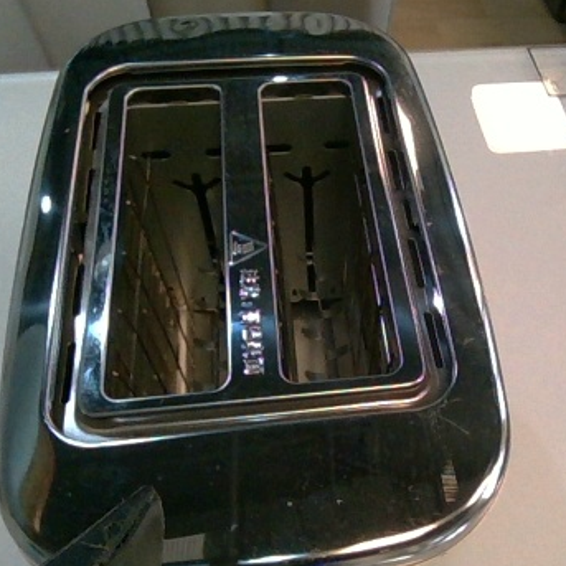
does the gripper need to shift right to line up with the chrome toaster seen at 246,292 -> no
How far must the jaws travel forward to reach the level of the chrome toaster seen at 246,292? -> 11.9 cm
